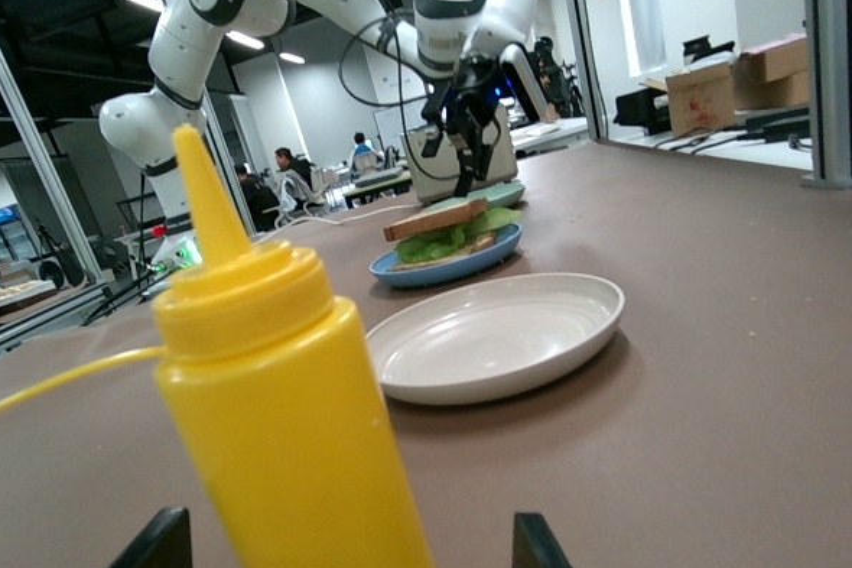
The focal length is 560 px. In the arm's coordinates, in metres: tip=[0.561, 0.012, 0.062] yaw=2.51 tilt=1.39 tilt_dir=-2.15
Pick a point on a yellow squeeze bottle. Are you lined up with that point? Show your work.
Yellow squeeze bottle: at (289, 448)
Going straight down, the gripper lands at: (356, 524)
Gap right in the image ≈ -0.003 m
Gap up in the image ≈ -0.023 m (measured in the arm's xy plane; from this camera angle, the point appears above the landing spot)
Image right, in the arm's axes = (cos(yaw), sin(yaw)) = (cos(2.51), sin(2.51)) = (-0.807, 0.590)
Image up, in the arm's axes = (-sin(yaw), cos(yaw)) = (-0.590, -0.807)
Move = gap right * image right + gap up * image up = -0.003 * (-0.807, 0.590) + (-0.023) * (-0.590, -0.807) = (0.016, 0.017) m
Target = tip + move = (0.561, 0.012) + (0.016, 0.017) = (0.577, 0.029) m
Distance to move = sqrt(0.016^2 + 0.017^2) = 0.023 m
Lined up (within 0.02 m)? 0.023 >= 0.02, so no
